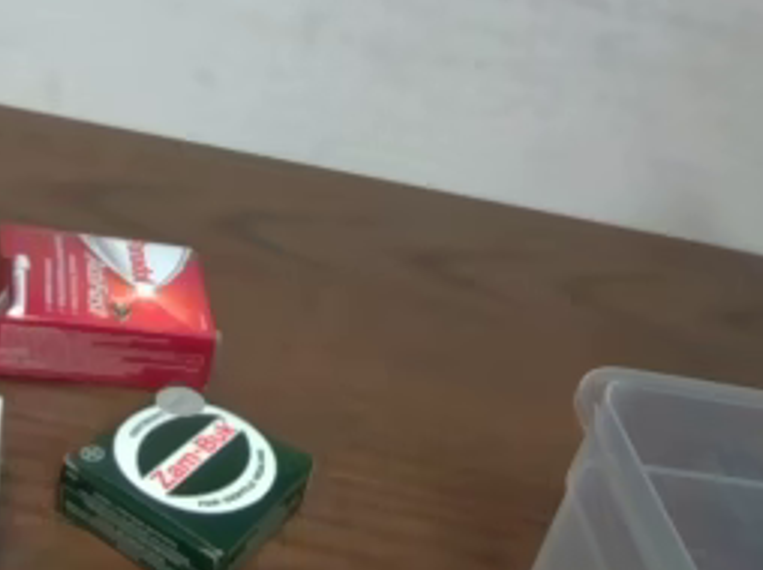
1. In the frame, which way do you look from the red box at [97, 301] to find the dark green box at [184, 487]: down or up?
Down.
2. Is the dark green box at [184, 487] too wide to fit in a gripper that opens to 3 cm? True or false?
True.
